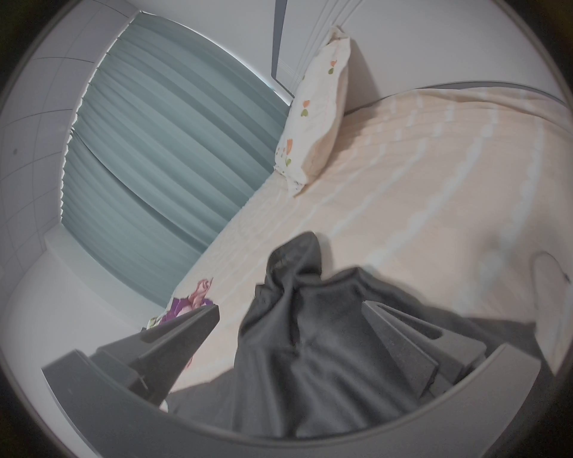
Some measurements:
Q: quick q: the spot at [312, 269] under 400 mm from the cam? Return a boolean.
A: true
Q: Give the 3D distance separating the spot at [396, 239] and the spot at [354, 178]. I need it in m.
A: 0.150 m
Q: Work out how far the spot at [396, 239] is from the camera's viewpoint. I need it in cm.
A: 12.6 cm
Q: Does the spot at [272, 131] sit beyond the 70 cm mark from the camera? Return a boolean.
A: true
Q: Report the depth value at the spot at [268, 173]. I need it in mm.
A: 1327 mm
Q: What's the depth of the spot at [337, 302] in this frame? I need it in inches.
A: 4.6 in
